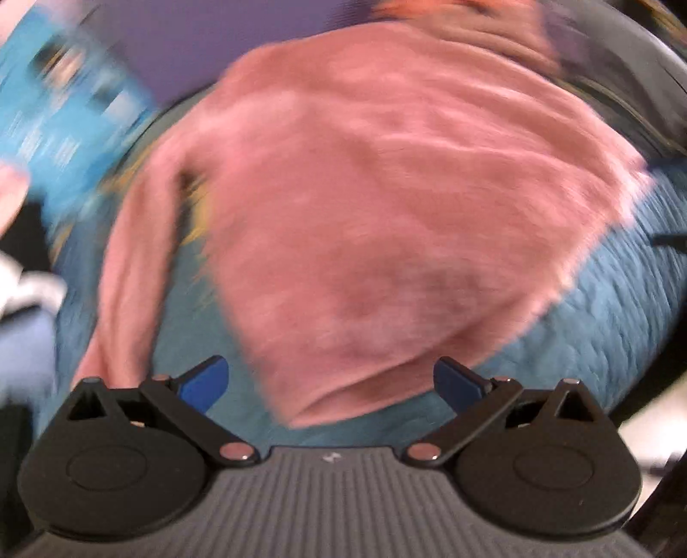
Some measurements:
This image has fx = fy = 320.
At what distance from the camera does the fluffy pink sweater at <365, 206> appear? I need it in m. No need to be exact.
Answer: Somewhere near 0.23 m.
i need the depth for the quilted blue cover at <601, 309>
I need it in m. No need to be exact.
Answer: 0.20 m from the camera.
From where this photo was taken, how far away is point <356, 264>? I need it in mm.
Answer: It's roughly 208 mm from the lens.
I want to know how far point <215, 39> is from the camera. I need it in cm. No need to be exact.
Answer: The depth is 42 cm.
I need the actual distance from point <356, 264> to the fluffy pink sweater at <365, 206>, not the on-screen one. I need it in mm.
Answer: Straight line: 48 mm.
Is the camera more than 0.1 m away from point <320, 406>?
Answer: Yes.
